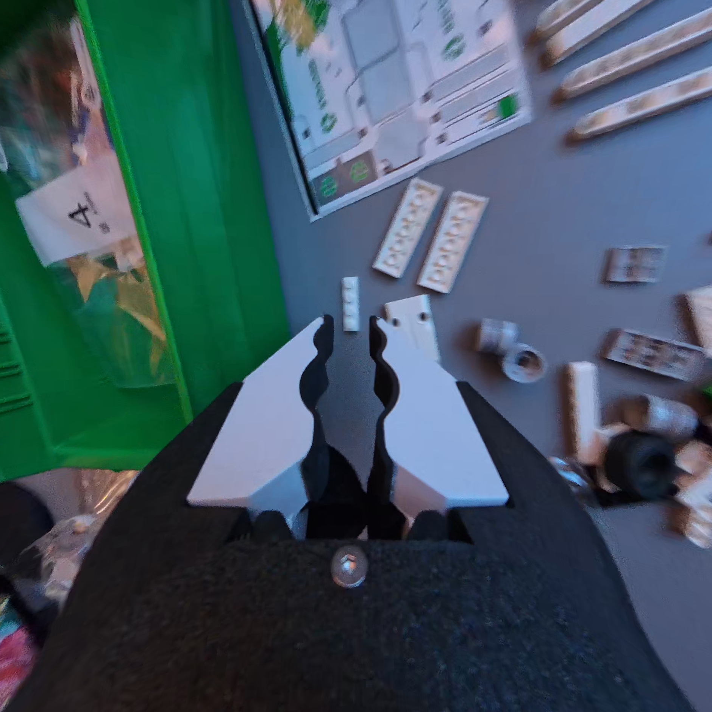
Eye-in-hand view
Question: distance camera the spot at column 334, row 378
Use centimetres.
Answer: about 20.1 centimetres

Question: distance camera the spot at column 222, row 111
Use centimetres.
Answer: about 15.0 centimetres

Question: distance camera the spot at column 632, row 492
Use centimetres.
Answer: about 14.6 centimetres

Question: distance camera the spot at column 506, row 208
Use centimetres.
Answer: about 15.2 centimetres

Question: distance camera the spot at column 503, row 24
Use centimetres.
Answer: about 13.6 centimetres

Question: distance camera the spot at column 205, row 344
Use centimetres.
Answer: about 12.1 centimetres

